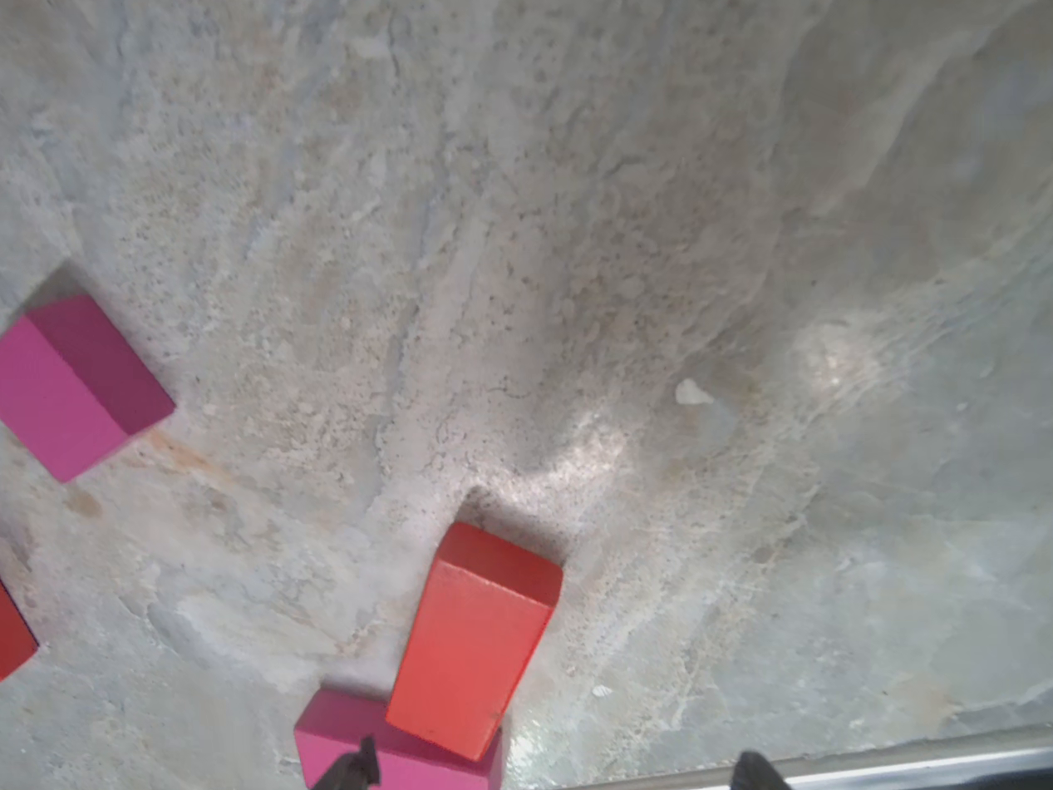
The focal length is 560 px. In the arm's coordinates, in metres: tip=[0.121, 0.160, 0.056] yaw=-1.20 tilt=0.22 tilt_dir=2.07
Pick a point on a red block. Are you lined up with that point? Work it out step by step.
Red block: pixel (491, 590)
Going straight down, the gripper lands at: (595, 579)
Gap right in the image: about -0.022 m
Gap up in the image: about 0.004 m
Image right, in the arm's axes = (cos(yaw), sin(yaw)) = (cos(-1.20), sin(-1.20)) = (0.362, -0.932)
Image up, in the arm's axes = (-sin(yaw), cos(yaw)) = (0.932, 0.362)
Move = gap right * image right + gap up * image up = -0.022 * (0.362, -0.932) + 0.004 * (0.932, 0.362) = (-0.004, 0.022) m
Goal = tip + move = (0.121, 0.160) + (-0.004, 0.022) = (0.117, 0.182) m
Distance to move = sqrt((-0.004)^2 + 0.022^2) = 0.022 m
Lined up (within 0.02 m)? 0.022 >= 0.02, so no
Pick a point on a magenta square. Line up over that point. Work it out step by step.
Magenta square: pixel (441, 788)
Going straight down, the gripper lands at: (595, 579)
Gap right in the image: about -0.040 m
Gap up in the image: about -0.066 m
Image right, in the arm's axes = (cos(yaw), sin(yaw)) = (cos(-1.20), sin(-1.20)) = (0.362, -0.932)
Image up, in the arm's axes = (-sin(yaw), cos(yaw)) = (0.932, 0.362)
Move = gap right * image right + gap up * image up = -0.040 * (0.362, -0.932) + (-0.066) * (0.932, 0.362) = (-0.076, 0.013) m
Goal = tip + move = (0.121, 0.160) + (-0.076, 0.013) = (0.045, 0.173) m
Distance to move = sqrt((-0.076)^2 + 0.013^2) = 0.077 m
Lined up already (within 0.02 m)? 0.077 >= 0.02, so no
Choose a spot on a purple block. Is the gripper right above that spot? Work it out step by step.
Purple block: pixel (65, 379)
Going straight down, the gripper lands at: (595, 579)
Gap right in the image: about -0.117 m
Gap up in the image: about 0.044 m
Image right, in the arm's axes = (cos(yaw), sin(yaw)) = (cos(-1.20), sin(-1.20)) = (0.362, -0.932)
Image up, in the arm's axes = (-sin(yaw), cos(yaw)) = (0.932, 0.362)
Move = gap right * image right + gap up * image up = -0.117 * (0.362, -0.932) + 0.044 * (0.932, 0.362) = (-0.001, 0.125) m
Goal = tip + move = (0.121, 0.160) + (-0.001, 0.125) = (0.120, 0.285) m
Distance to move = sqrt((-0.001)^2 + 0.125^2) = 0.125 m
Lined up (within 0.02 m)? 0.125 >= 0.02, so no
